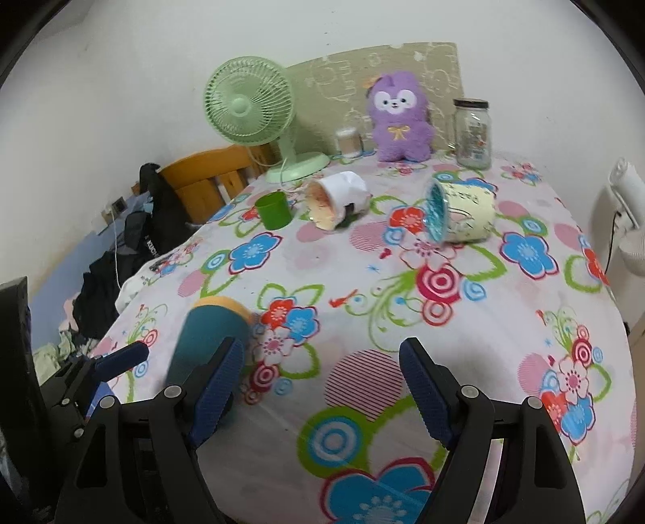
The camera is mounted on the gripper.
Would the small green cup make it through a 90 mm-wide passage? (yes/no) yes
